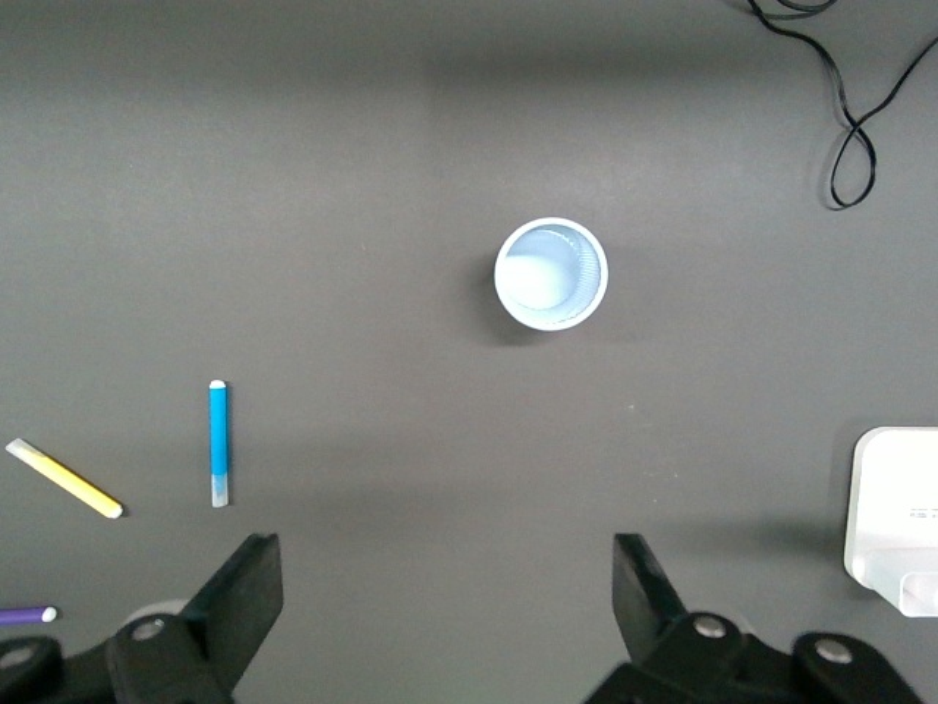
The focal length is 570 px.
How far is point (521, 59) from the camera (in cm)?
52.4
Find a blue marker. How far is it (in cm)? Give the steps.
Position in the image: (216, 389)
Opposite edges: (217, 380), (220, 506)
Size in the image = √((220 - 217)² + (506 - 380)²) = 126 px
Physical size ≈ 13.6 cm
Distance = focal length · physical size / size in the image = 570 · 13.6 / 126 = 61.5 cm
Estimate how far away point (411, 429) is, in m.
0.579
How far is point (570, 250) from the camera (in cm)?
50.9
